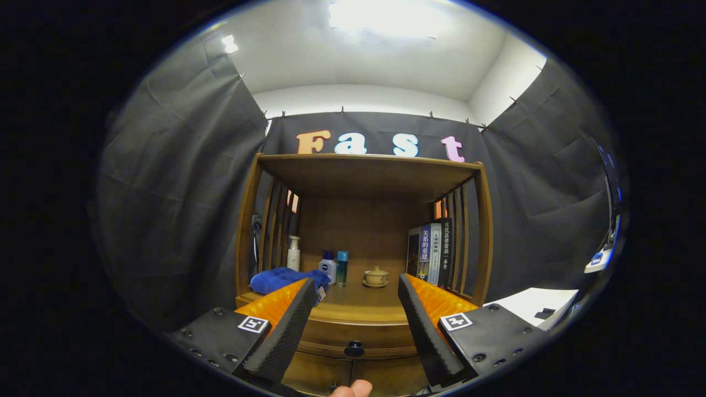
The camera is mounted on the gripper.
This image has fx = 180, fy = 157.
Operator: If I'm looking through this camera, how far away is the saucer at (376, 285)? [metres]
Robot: Roughly 0.565 metres.
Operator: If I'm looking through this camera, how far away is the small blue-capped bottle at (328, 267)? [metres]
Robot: Roughly 0.596 metres.
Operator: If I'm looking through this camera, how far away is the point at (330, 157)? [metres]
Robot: Roughly 0.403 metres.
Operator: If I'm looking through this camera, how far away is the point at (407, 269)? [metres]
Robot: Roughly 0.612 metres.
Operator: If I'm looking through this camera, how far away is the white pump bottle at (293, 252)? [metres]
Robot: Roughly 0.598 metres.
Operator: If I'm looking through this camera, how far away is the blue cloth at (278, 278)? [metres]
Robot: Roughly 0.388 metres.
